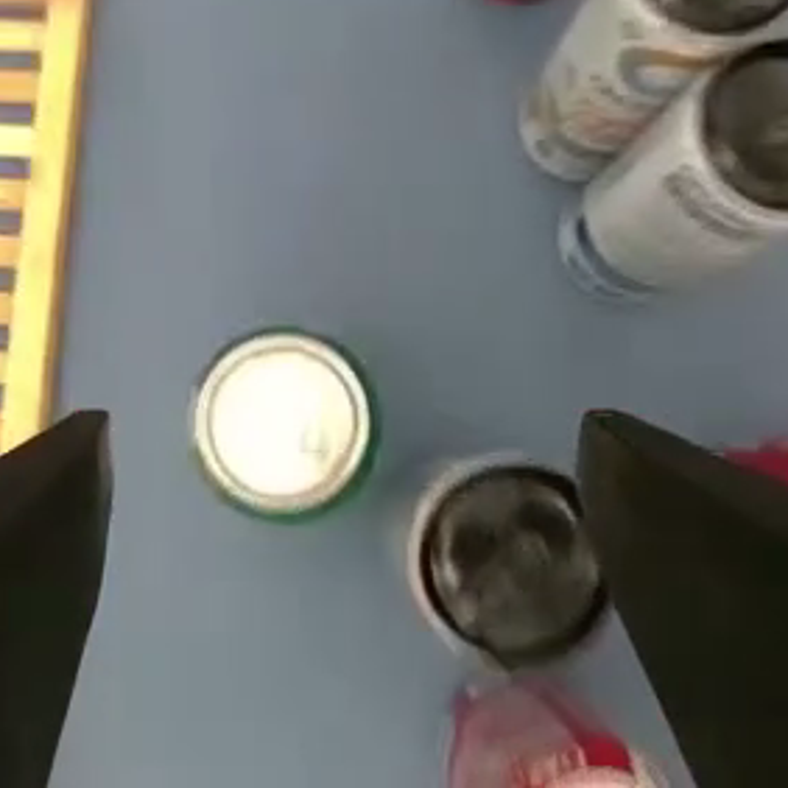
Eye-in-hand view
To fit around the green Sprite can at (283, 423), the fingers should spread 6 centimeters.
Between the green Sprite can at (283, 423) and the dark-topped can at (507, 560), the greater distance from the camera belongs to the green Sprite can.
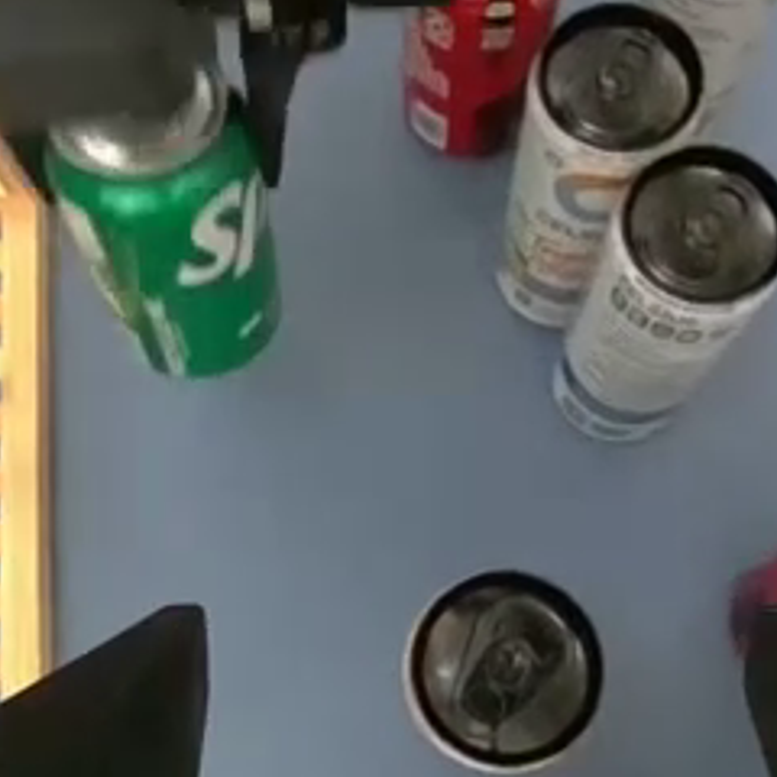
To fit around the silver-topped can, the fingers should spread 6 centimeters.
